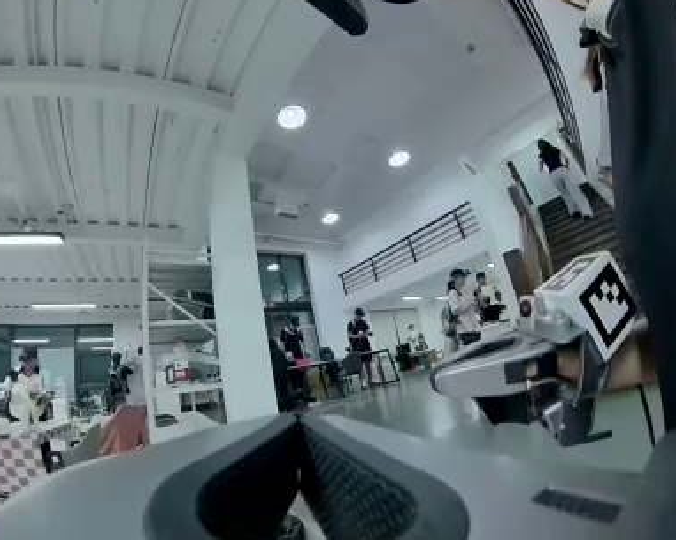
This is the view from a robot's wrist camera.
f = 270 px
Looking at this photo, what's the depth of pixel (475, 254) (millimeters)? 6334 millimeters.
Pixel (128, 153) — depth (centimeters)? 172 centimeters.
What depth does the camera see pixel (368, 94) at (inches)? 181 inches.
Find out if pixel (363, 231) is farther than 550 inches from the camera No.
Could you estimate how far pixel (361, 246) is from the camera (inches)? 335 inches.
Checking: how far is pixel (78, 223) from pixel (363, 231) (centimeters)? 745 centimeters.
